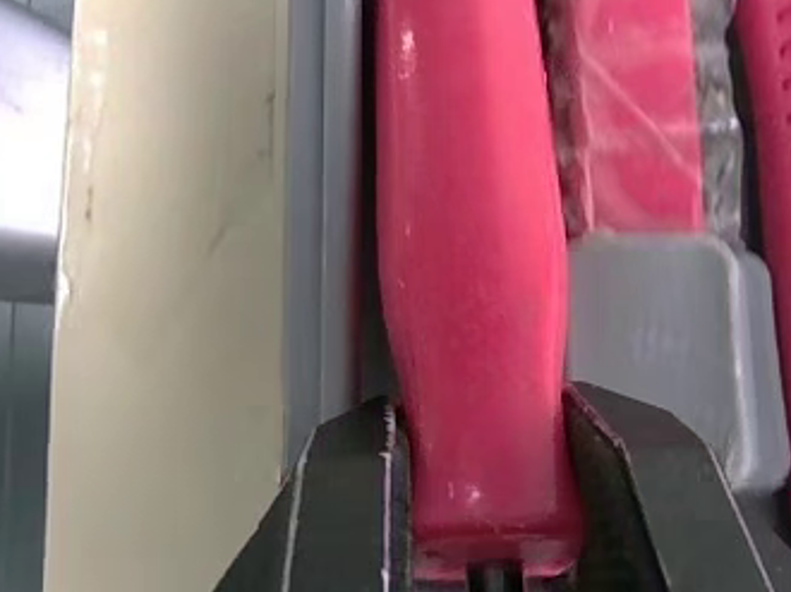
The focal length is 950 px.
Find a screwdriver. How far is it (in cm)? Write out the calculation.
Position in the image: (471, 224)
Edges: (409, 418), (559, 410)
Apparent size = √((559 − 409)² + (418 − 410)²) = 150 px
True size ≈ 1.5 cm
Distance = focal length × true size / apparent size = 950 × 1.5 / 150 = 9.5 cm
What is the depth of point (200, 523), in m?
0.122
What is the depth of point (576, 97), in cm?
11.4
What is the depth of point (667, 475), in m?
0.075
